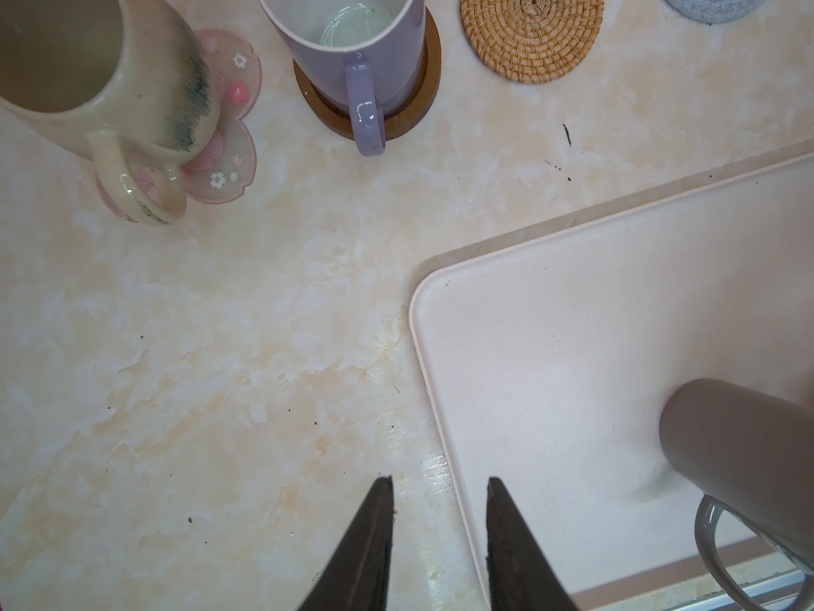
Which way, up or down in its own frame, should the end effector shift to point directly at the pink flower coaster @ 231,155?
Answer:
It's up.
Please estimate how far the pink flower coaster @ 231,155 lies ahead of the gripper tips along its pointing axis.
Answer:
I'd say 8.7 in.
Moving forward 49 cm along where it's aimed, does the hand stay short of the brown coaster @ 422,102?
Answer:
no
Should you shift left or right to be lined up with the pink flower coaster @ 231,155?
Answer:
For the pink flower coaster @ 231,155, it's left.
